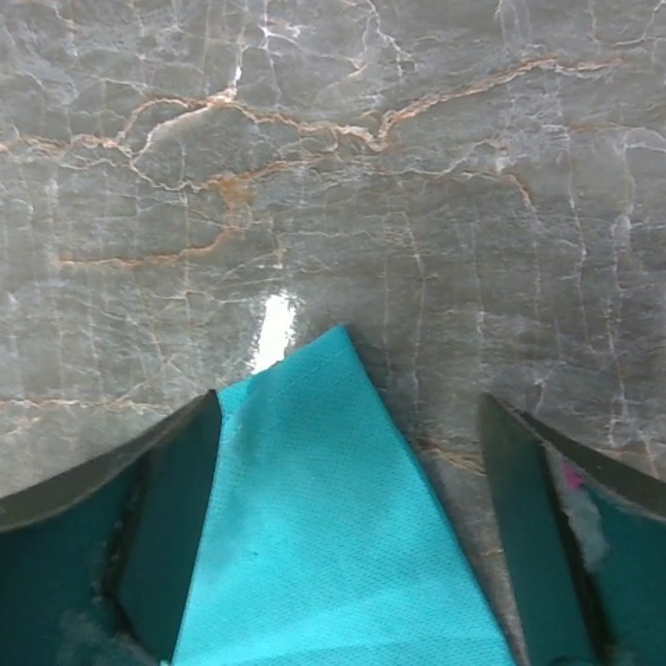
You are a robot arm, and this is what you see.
### how far is the hand from the fabric located at <332, 562> at the finger tips
I need it in centimeters.
Approximately 5.4 cm

